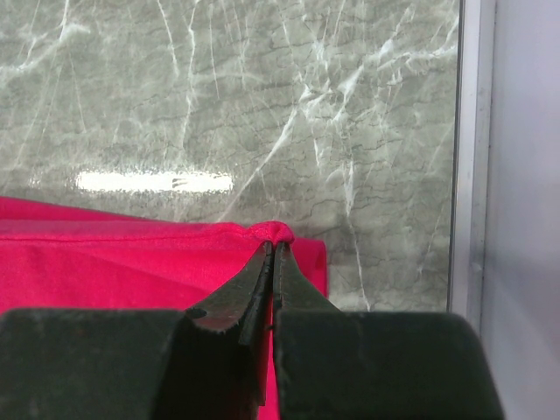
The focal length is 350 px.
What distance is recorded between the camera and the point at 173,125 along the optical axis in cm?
22.2

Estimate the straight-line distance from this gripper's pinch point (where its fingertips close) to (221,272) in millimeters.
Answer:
82

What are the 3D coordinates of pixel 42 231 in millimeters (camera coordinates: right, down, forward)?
(-174, 17, 243)

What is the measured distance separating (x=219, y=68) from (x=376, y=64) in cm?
9.7

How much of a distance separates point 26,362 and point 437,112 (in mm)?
210

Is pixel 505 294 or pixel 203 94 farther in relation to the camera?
pixel 203 94

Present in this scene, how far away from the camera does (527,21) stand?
0.17 meters

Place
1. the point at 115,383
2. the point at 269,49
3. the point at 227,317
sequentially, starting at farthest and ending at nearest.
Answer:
the point at 269,49 → the point at 227,317 → the point at 115,383

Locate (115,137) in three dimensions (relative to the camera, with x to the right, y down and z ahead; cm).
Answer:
(-11.4, -4.7, 22.9)

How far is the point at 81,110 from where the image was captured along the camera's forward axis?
0.23 meters

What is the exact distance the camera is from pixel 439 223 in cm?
19.7

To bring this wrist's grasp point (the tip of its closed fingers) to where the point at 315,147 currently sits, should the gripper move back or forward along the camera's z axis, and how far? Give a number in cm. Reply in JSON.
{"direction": "forward", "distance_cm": 5.9}

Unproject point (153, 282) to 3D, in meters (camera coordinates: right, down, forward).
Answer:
(-0.092, 0.051, 0.236)

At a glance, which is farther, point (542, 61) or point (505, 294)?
point (505, 294)

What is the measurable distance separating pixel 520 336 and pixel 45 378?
219mm

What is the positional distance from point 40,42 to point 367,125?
23.1 cm

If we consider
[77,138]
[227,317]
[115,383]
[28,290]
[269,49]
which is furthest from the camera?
[28,290]

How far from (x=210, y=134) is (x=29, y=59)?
0.478 feet

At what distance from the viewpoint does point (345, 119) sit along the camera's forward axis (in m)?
0.20

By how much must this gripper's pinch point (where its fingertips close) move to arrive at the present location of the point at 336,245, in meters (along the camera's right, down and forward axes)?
(0.035, 0.004, 0.057)

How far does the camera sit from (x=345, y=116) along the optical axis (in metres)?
0.20

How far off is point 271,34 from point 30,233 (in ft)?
0.72

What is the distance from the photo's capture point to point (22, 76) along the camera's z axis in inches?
9.44

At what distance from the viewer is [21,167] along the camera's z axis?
24.1 cm

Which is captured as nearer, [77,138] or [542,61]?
[542,61]

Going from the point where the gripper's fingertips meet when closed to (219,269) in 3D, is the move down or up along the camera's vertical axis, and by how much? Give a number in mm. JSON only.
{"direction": "down", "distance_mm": 20}

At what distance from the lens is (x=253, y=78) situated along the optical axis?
0.21 m
